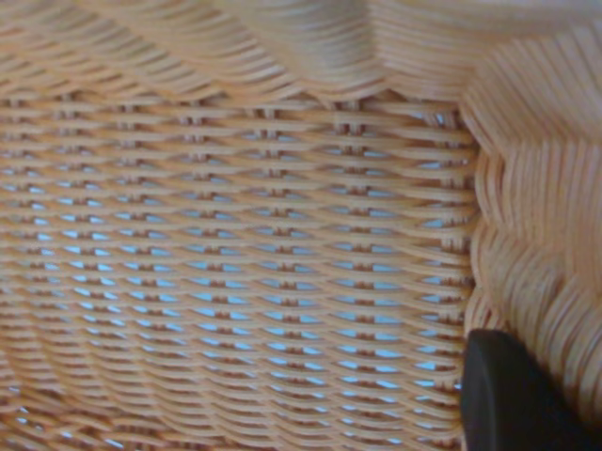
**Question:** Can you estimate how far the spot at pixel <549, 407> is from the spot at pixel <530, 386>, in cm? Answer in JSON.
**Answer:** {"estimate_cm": 0.6}

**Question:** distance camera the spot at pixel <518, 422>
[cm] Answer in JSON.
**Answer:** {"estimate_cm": 8.9}

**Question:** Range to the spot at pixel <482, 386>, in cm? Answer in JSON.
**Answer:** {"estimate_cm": 10.7}

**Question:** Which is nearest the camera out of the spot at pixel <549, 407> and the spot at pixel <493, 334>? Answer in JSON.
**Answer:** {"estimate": "spot at pixel <549, 407>"}

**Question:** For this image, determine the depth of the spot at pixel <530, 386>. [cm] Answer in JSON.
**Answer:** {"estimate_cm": 10.0}

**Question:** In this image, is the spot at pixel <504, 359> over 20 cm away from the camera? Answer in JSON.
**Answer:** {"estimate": false}

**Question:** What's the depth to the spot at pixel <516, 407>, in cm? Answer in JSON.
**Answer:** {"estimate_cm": 9.4}

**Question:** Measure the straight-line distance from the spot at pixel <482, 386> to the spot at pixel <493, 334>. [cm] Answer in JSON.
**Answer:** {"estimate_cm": 1.6}

